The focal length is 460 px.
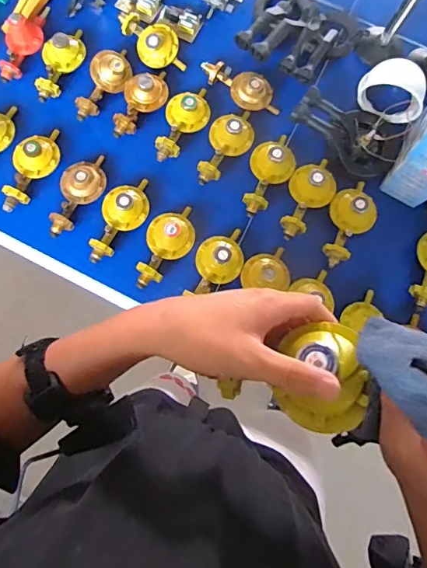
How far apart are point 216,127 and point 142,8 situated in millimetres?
331

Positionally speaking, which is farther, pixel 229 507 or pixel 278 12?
pixel 278 12

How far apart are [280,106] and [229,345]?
0.691m

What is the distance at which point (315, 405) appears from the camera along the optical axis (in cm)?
36.4

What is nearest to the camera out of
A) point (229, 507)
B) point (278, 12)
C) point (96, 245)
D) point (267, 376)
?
point (267, 376)

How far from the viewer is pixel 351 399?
1.172ft

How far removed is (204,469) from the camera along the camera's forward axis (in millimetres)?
453

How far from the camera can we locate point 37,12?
87.2 centimetres

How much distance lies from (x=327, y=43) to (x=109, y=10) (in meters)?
0.468

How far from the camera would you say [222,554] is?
0.332m

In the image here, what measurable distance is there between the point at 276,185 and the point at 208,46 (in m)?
0.347

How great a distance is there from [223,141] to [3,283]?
1.277 m

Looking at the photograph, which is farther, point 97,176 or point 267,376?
point 97,176

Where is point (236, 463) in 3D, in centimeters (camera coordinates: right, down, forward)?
(2.2, 18.1, 50.6)

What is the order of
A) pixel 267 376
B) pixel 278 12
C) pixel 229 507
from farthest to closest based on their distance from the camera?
pixel 278 12 → pixel 229 507 → pixel 267 376

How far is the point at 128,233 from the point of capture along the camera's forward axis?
2.690ft

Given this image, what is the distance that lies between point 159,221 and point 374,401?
1.820 feet

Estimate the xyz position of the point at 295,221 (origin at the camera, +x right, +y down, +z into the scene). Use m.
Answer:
(0.146, -0.118, 0.822)

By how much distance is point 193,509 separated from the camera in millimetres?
372

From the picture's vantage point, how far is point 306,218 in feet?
2.806

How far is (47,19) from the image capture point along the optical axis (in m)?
0.874

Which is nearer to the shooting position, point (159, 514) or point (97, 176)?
point (159, 514)

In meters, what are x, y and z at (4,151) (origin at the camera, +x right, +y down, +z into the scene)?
(-0.402, -0.254, 0.824)
